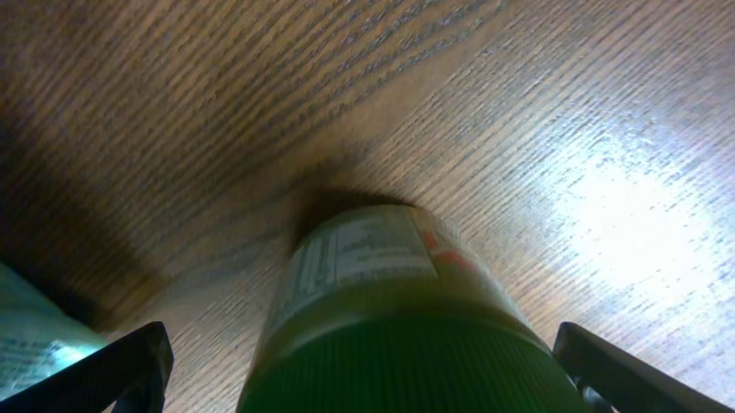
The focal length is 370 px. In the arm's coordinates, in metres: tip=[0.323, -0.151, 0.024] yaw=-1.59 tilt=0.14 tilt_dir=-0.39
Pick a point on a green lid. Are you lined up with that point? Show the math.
Green lid: pixel (402, 363)
Where the gripper would land: (359, 278)
Offset right in the image: about 0.005 m
Offset up in the image: about 0.025 m (as if seen from straight overhead; perspective puts the point's pixel below the landing spot)
Image right, in the arm's axes = (cos(yaw), sin(yaw)) = (cos(-1.59), sin(-1.59)) = (-0.019, -1.000)
Image up, in the arm's axes = (-sin(yaw), cos(yaw)) = (1.000, -0.019)
Move = offset right * image right + offset up * image up = 0.005 * (-0.019, -1.000) + 0.025 * (1.000, -0.019) = (0.025, -0.005) m
New position = tip + move = (0.323, -0.151) + (0.025, -0.005) = (0.348, -0.156) m
Length of the move = sqrt(0.025^2 + (-0.005)^2) = 0.025 m
Lined up (within 0.02 m)? 0.025 >= 0.02, so no
